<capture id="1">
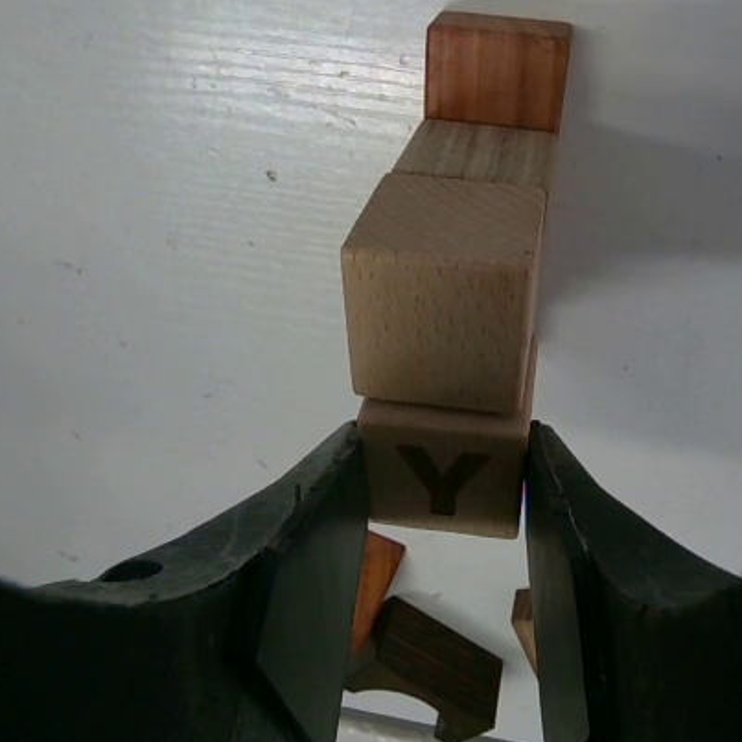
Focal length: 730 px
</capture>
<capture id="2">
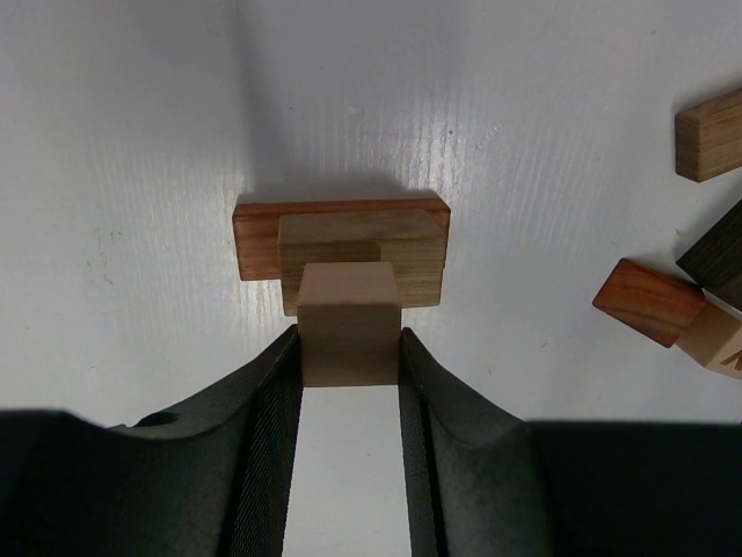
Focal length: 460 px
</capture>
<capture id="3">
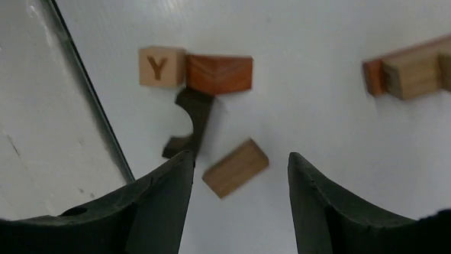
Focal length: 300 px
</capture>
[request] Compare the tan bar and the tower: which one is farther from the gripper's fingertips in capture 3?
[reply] tower
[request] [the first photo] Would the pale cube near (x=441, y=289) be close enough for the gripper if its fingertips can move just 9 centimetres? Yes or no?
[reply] yes
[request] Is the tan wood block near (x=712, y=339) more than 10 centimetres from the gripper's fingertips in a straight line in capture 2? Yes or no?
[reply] yes
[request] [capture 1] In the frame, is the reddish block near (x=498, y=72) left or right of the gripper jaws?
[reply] right
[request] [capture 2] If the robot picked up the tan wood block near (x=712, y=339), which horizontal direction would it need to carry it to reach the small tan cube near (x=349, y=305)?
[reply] left
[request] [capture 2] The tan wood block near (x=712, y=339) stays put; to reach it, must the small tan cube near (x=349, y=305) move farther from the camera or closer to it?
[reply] farther
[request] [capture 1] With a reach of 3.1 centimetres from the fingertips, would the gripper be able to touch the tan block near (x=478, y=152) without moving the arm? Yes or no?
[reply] no
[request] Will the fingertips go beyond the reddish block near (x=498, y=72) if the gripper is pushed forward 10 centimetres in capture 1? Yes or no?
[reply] yes
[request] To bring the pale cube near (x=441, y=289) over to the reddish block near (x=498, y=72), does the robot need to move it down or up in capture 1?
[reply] up
